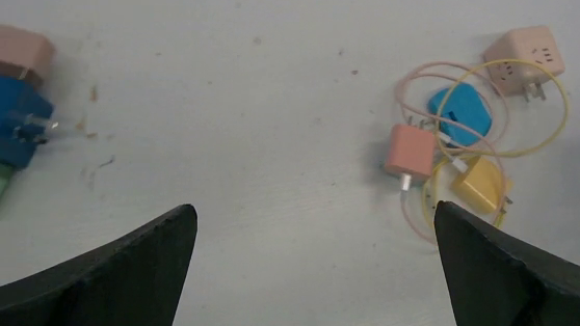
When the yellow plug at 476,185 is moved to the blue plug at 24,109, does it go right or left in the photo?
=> left
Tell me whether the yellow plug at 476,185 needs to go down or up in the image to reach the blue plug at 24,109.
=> up
